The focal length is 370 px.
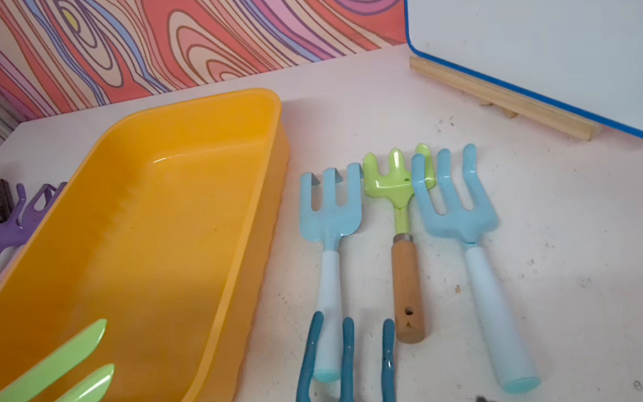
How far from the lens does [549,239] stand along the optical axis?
30.2 cm

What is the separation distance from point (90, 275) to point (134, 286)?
0.225 feet

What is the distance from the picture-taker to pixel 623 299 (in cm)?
25.6

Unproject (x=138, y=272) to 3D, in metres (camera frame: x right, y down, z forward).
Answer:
(-0.198, 0.074, 0.427)

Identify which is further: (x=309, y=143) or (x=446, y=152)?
(x=309, y=143)

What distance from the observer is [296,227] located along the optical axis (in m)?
0.398

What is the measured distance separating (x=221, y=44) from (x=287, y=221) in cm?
37.6

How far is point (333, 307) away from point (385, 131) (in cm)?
22.6

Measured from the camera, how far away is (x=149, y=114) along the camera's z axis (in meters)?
0.498

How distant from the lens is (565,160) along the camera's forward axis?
344 mm

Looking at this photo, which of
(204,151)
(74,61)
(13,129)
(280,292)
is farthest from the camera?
(13,129)

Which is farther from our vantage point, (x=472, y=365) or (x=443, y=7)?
(x=443, y=7)

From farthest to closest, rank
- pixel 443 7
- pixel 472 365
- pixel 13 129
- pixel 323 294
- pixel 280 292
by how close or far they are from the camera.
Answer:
pixel 13 129, pixel 443 7, pixel 280 292, pixel 323 294, pixel 472 365

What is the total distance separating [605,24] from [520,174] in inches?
5.19

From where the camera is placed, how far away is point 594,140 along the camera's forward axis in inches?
13.66

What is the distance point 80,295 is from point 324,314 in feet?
0.973

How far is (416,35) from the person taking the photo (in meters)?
0.443

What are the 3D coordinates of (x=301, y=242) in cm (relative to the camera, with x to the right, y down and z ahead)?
(-1.9, 4.0, 38.4)

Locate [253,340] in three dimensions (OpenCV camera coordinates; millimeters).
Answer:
(-58, 115, 333)

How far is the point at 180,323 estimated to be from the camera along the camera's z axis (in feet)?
1.202

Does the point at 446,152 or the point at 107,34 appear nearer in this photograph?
the point at 446,152

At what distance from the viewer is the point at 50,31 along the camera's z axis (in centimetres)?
68.3

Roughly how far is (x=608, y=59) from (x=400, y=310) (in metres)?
0.246
